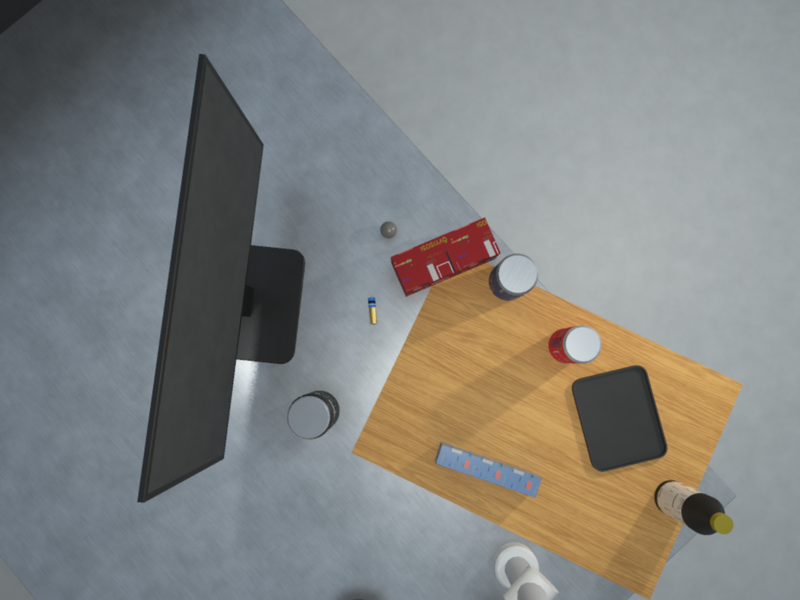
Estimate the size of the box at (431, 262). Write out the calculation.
Physical size ≈ 18.8 cm
Edge pixels: (397, 277), (493, 236)
Apparent size = √((493 - 397)² + (277 - 236)²) = 104 px
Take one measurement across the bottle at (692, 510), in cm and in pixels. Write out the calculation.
Physical size ≈ 6.2 cm
Edge pixels: (684, 525), (703, 493)
Apparent size = √((703 - 684)² + (525 - 493)²) = 37 px
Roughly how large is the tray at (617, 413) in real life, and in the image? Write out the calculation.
Physical size ≈ 17.5 cm
Edge pixels: (607, 371), (631, 464)
Apparent size = √((631 - 607)² + (464 - 371)²) = 96 px
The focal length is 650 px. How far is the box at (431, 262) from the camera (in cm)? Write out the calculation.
Distance from the camera = focal length · physical size / apparent size = 650 · 18.8 / 104 = 117.5 cm
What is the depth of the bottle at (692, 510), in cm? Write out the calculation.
Distance from the camera = focal length · physical size / apparent size = 650 · 6.2 / 37 = 108.9 cm
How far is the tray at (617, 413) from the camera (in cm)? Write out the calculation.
Distance from the camera = focal length · physical size / apparent size = 650 · 17.5 / 96 = 118.5 cm
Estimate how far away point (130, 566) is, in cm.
119.5
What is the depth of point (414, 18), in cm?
206.9
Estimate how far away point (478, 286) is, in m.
1.238
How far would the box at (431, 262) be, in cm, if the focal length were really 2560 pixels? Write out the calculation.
Distance from the camera = focal length · physical size / apparent size = 2560 · 18.8 / 104 = 462.8 cm
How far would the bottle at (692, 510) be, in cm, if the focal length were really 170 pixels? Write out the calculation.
Distance from the camera = focal length · physical size / apparent size = 170 · 6.2 / 37 = 28.5 cm
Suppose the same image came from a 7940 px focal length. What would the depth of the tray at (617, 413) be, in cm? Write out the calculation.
Distance from the camera = focal length · physical size / apparent size = 7940 · 17.5 / 96 = 1447.4 cm
